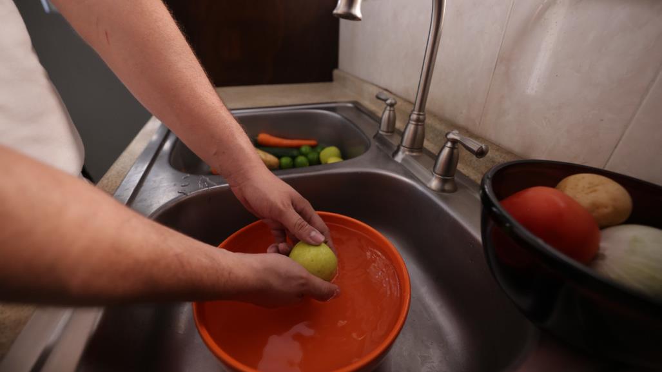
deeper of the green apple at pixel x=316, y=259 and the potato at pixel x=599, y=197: the green apple
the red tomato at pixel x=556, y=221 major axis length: 85 millimeters
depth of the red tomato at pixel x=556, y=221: 286 millimeters
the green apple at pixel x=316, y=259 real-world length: 63 millimeters
